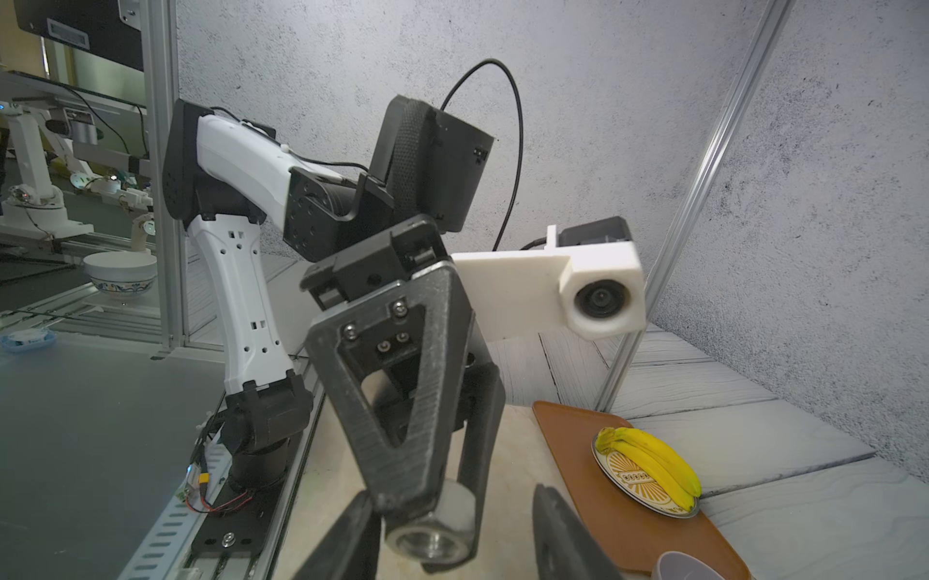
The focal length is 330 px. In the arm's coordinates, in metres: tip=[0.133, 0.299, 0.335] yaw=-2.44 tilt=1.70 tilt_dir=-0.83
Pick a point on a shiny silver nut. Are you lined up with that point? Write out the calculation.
Shiny silver nut: pixel (433, 531)
Going straight down, the gripper lands at: (460, 495)
Error right in the picture: about -0.007 m
Error up in the picture: about -0.011 m
Picture right, in the arm's axes = (cos(yaw), sin(yaw)) = (cos(-2.44), sin(-2.44)) = (-0.764, -0.645)
Picture up, in the arm's axes = (-sin(yaw), cos(yaw)) = (0.645, -0.764)
Move = error right * picture right + error up * picture up = -0.007 * (-0.764, -0.645) + (-0.011) * (0.645, -0.764) = (-0.002, 0.013) m
Goal = tip + move = (0.133, 0.299) + (-0.002, 0.013) = (0.131, 0.312) m
Length of the move = sqrt((-0.002)^2 + 0.013^2) = 0.013 m
Lined up (within 0.02 m)? 0.013 < 0.02, so yes
